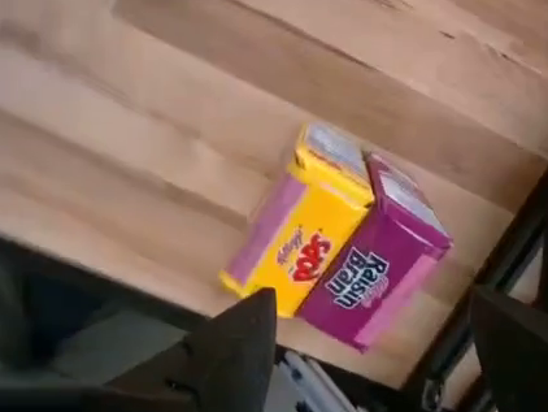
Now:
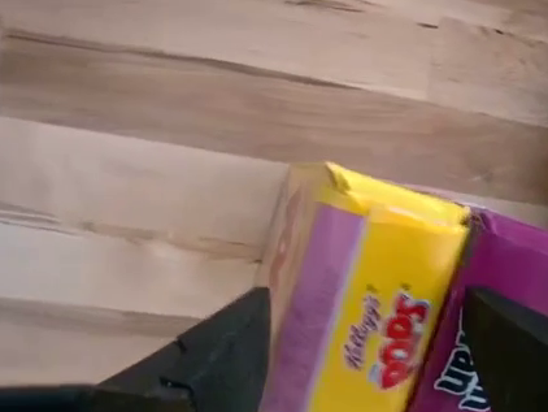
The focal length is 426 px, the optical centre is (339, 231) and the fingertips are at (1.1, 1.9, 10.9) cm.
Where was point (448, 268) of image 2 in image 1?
[351, 227]
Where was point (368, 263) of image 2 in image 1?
[302, 211]
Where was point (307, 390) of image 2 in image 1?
[252, 267]
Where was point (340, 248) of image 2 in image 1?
[290, 198]
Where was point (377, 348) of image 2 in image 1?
[295, 258]
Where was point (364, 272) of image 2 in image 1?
[299, 215]
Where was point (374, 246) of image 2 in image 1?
[308, 203]
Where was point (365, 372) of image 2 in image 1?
[286, 268]
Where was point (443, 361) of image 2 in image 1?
[332, 274]
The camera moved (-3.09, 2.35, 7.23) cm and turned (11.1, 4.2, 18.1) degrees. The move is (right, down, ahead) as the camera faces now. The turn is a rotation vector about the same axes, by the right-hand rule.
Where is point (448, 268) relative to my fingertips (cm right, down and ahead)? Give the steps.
Match in image 1: (351, 227)
Lens distortion: small
With the camera's turn undone = (351, 227) rotated by (-11.1, -4.2, -18.1) degrees = (331, 310)
Shift in x = 331 - 448 = -117 px
Pixels from centre = 331 - 339 = -8 px
Depth = (focal length × move right - pixels from centre × move ahead) / shift = (426 × (-3.09) - (-8) × 7.23) / (-117) = (-1316.34 - (-57.84)) / (-117) = -1258.5 / (-117) = 10.8 cm
Right of the camera = (x - centre x) × depth / focal length = (448 - 339) × 10.8 / 426 = 2.8 cm
Down from the camera = (y - centre y) × depth / focal length = (268 - 231) × 10.8 / 426 = 0.9 cm
Offset = (right, down, depth) - fingertips = (2.8, 0.9, 10.8) - (1.1, 1.9, 10.9) = (1.7, -1.0, -0.1) cm
Is that point where the fingertips would close? yes
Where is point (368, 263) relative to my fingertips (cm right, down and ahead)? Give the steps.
Match in image 1: (302, 211)
Lens distortion: small
With the camera's turn undone = (302, 211) rotated by (-11.1, -4.2, -18.1) degrees = (279, 311)
Shift in x = 279 - 368 = -89 px
Pixels from centre = 279 - 339 = -60 px
Depth = (focal length × move right - pixels from centre × move ahead) / shift = (426 × (-3.09) - (-60) × 7.23) / (-89) = (-1316.34 - (-433.8)) / (-89) = -882.54 / (-89) = 9.9 cm
Right of the camera = (x - centre x) × depth / focal length = (368 - 339) × 9.9 / 426 = 0.7 cm
Down from the camera = (y - centre y) × depth / focal length = (263 - 231) × 9.9 / 426 = 0.7 cm
Offset = (right, down, depth) - fingertips = (0.7, 0.7, 9.9) - (1.1, 1.9, 10.9) = (-0.4, -1.2, -1.0) cm
Is that point where the fingertips would close? maybe
